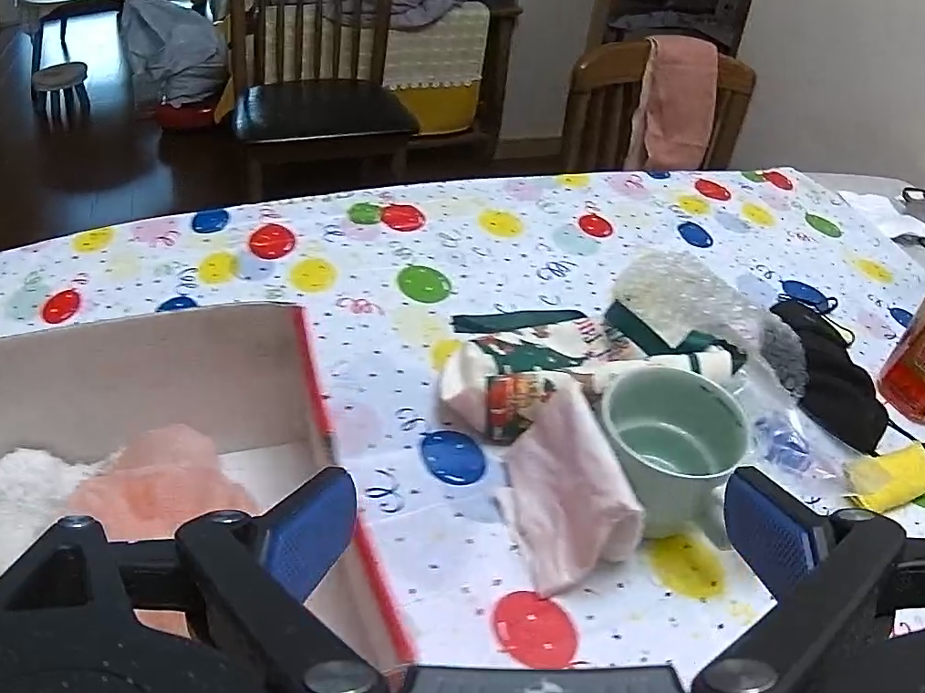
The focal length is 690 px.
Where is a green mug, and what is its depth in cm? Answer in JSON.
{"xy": [677, 432], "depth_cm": 41.6}
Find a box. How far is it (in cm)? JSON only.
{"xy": [58, 396], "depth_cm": 30.3}
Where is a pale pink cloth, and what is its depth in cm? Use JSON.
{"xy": [672, 124], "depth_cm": 125.4}
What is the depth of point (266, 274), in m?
0.522
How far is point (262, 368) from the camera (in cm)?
35.2
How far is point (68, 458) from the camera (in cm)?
32.4
